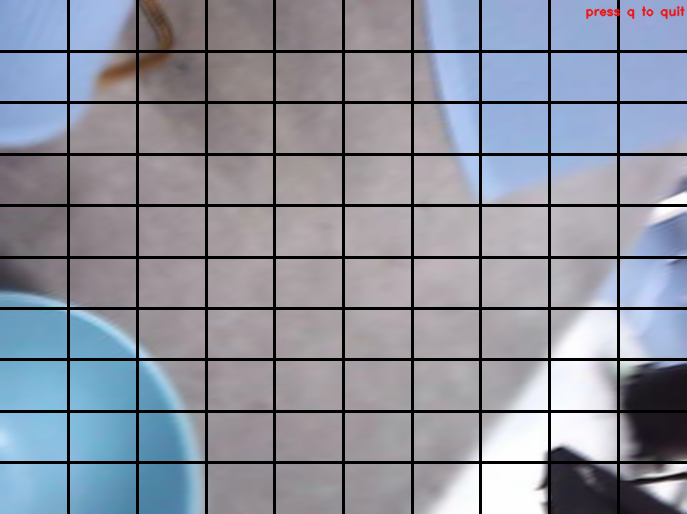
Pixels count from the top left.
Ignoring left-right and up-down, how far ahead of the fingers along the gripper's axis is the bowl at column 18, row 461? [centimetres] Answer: 12.4cm
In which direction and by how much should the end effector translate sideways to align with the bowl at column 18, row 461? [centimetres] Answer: 8.0cm to the left
